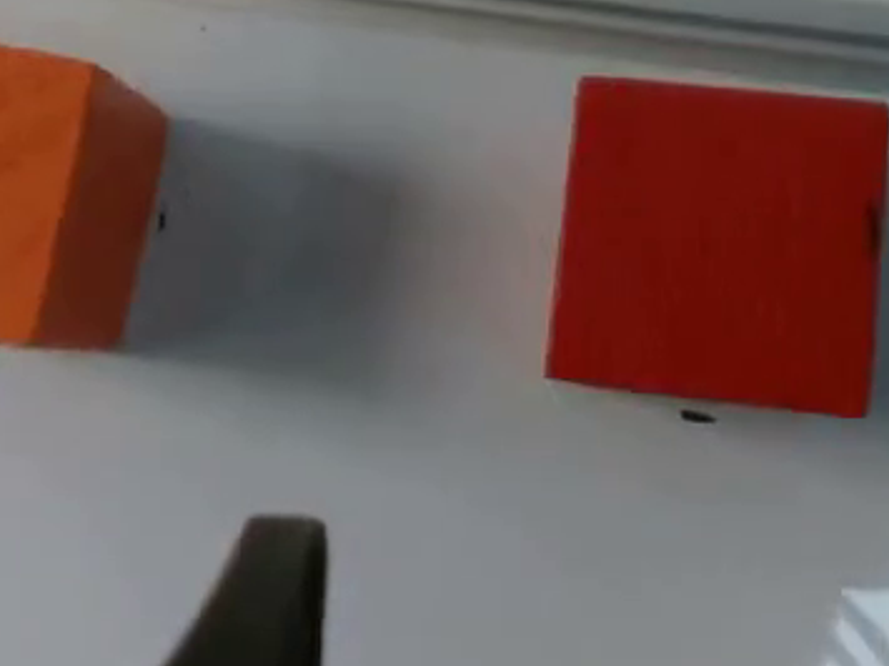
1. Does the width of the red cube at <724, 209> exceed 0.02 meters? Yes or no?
yes
